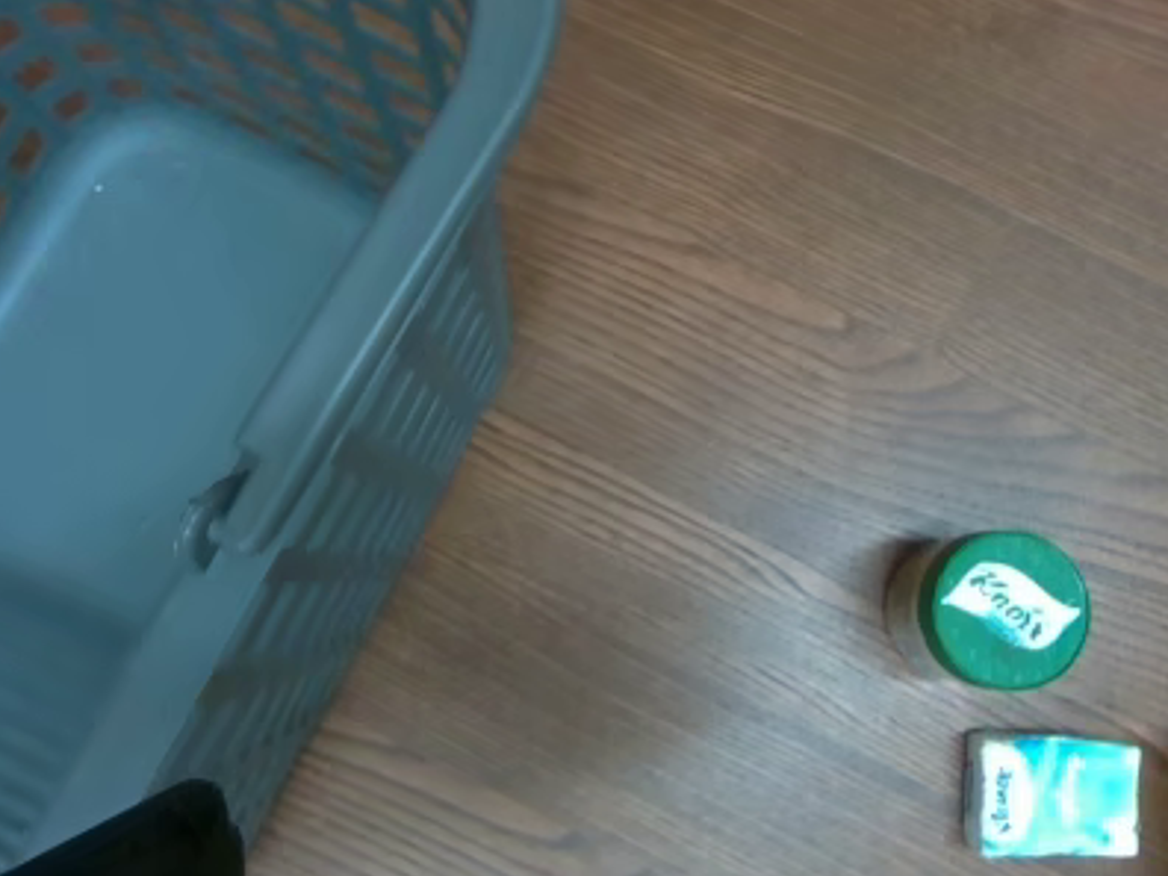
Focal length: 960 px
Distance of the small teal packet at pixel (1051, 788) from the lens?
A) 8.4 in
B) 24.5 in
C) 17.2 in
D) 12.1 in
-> C) 17.2 in
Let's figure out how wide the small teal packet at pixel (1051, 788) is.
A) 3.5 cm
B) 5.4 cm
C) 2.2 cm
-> B) 5.4 cm
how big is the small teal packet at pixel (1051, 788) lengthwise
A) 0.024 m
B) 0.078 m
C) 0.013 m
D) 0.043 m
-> B) 0.078 m
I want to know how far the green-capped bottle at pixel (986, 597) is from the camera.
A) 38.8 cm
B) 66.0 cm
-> A) 38.8 cm
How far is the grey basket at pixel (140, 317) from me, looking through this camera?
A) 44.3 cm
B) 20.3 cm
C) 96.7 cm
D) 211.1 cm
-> A) 44.3 cm
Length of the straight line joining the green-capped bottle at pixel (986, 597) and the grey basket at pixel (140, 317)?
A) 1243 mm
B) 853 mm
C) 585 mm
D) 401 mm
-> D) 401 mm
